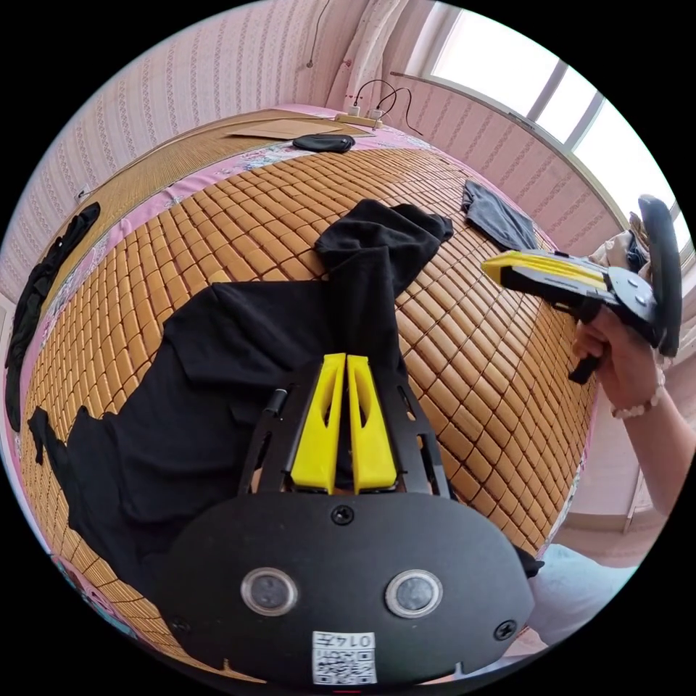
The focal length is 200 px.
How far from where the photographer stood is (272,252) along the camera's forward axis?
0.215 m

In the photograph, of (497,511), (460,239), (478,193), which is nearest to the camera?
(497,511)

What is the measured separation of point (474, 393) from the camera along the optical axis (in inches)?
8.02

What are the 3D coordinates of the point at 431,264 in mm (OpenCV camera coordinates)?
(113, -126, 256)

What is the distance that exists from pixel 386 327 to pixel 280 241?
17.6 centimetres

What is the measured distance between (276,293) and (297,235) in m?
0.099

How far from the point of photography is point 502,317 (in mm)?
254

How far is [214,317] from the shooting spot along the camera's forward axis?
0.527 ft

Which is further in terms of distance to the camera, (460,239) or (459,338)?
(460,239)

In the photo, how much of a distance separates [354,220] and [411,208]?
0.099 metres

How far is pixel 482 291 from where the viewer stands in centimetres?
26.2

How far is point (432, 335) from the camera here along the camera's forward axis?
0.218 metres

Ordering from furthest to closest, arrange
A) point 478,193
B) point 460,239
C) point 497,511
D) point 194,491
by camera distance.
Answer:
point 478,193, point 460,239, point 497,511, point 194,491

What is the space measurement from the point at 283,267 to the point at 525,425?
366 mm

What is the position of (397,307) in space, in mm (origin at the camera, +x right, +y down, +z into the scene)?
(54, -53, 223)

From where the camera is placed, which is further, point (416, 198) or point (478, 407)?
point (416, 198)

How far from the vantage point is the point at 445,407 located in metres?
0.193

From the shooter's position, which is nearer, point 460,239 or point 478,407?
point 478,407

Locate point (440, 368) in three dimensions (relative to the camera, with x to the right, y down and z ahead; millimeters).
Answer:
(97, 15, 206)

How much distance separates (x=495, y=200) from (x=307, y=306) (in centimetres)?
62.4

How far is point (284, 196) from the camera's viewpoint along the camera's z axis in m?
0.259

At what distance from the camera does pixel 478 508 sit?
15.8 cm

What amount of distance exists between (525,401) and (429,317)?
18.3cm
